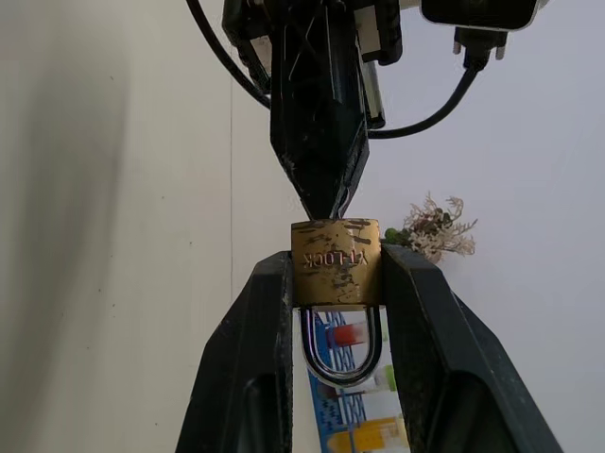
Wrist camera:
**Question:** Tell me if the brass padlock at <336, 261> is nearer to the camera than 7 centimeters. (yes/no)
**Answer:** No

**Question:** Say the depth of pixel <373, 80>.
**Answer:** 16.0 centimeters

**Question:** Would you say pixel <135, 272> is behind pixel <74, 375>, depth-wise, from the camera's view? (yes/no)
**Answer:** Yes

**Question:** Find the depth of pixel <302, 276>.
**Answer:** 9.4 centimeters

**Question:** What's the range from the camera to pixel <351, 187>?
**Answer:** 11.2 centimeters

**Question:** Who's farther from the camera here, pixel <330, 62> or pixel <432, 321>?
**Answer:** Pixel <330, 62>

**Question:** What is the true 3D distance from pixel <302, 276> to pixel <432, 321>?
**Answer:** 3.7 centimeters

